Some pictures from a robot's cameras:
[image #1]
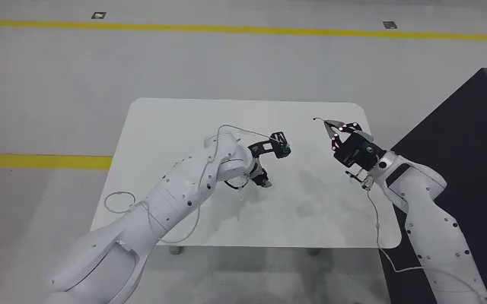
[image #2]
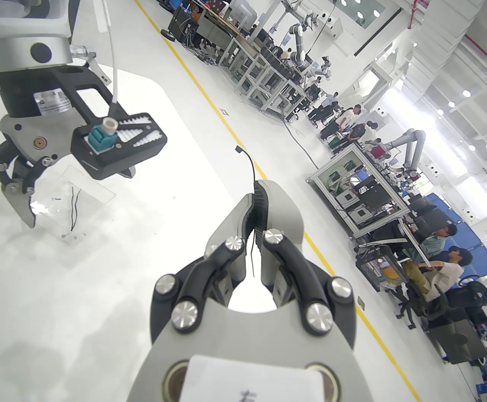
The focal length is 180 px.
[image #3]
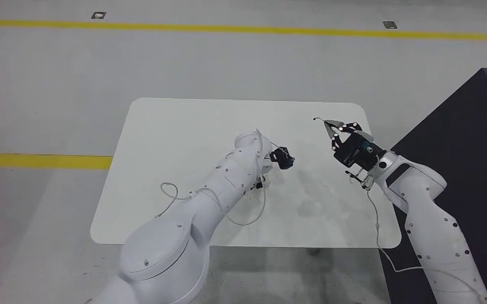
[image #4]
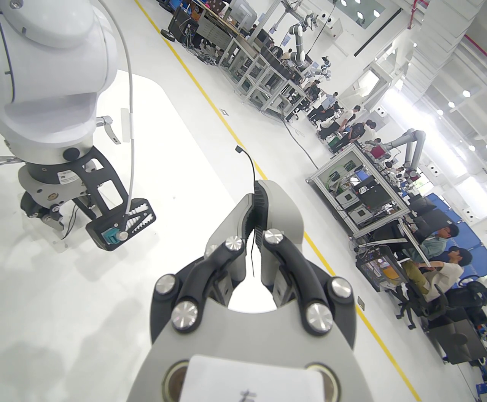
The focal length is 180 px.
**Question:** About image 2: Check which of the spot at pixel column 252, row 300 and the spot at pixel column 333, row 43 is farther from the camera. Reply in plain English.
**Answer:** The spot at pixel column 333, row 43 is further away.

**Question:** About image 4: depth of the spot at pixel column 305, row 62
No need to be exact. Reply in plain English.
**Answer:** Estimated at 4.0m.

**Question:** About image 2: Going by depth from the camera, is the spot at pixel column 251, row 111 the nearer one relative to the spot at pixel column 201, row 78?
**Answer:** No.

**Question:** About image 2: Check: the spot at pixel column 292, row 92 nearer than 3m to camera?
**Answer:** No.

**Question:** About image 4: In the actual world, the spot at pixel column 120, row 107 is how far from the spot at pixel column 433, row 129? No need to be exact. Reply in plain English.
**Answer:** Somewhere around 6.5m.

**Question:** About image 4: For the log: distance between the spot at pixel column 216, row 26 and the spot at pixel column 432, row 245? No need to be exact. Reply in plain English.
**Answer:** My estimate is 5.2m.

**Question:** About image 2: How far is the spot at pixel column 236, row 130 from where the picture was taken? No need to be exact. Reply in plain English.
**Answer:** The camera is 2.7m from the spot at pixel column 236, row 130.

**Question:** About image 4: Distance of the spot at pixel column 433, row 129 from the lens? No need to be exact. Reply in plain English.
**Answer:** It's roughly 4.3m from the lens.

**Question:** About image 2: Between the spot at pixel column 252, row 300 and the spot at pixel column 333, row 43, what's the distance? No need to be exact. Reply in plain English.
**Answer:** approx 6.5m

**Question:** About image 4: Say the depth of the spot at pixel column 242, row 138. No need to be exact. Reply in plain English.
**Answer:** It's about 2.6m away.

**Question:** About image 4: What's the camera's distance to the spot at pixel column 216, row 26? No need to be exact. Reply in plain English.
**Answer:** It's 3.5m away.

